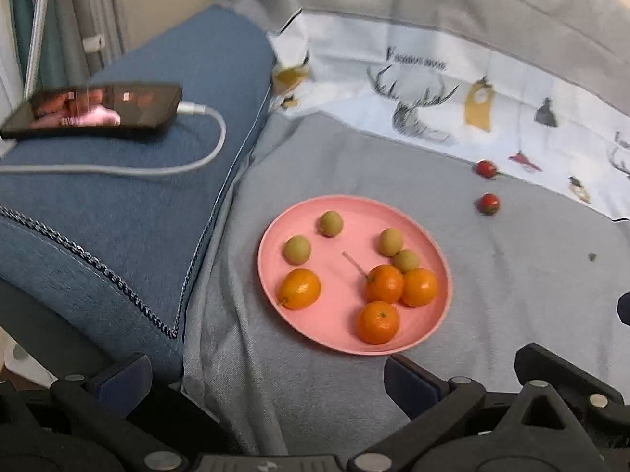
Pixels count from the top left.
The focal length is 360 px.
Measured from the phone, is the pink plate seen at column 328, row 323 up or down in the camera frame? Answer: down
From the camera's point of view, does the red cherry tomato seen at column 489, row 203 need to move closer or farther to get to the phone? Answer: closer
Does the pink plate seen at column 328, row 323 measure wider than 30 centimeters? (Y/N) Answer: N
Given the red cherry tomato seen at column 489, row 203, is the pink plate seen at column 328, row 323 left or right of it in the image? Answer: left
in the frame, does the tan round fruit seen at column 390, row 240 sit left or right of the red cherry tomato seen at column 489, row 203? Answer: left
